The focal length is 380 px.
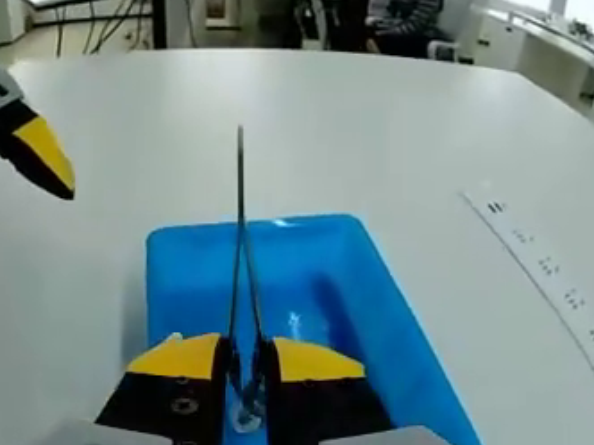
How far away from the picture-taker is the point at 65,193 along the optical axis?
0.158 meters

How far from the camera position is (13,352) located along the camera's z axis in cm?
16.3

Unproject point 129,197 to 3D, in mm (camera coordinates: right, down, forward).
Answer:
(-134, -18, 283)

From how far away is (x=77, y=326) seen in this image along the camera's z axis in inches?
7.49

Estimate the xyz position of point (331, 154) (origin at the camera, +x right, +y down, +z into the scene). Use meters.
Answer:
(0.036, -0.068, 0.377)

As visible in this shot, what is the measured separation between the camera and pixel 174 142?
1.168 feet

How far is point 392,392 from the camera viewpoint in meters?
0.176

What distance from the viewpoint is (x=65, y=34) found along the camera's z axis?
9.914 ft

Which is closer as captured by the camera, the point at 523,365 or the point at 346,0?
the point at 523,365

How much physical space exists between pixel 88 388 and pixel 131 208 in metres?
0.153

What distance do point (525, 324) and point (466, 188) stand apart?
0.549ft

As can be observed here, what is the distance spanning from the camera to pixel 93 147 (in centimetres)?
32.9

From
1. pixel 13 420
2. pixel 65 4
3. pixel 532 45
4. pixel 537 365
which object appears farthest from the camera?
pixel 532 45

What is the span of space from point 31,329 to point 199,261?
4.48 inches

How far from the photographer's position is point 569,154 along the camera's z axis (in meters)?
0.484

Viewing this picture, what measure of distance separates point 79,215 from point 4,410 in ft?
0.541

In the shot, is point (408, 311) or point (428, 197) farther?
point (428, 197)
